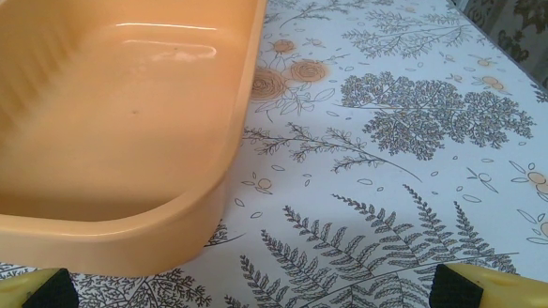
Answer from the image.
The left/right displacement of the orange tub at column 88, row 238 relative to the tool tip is 54 millimeters to the left.
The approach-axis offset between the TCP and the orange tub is 26 millimeters.
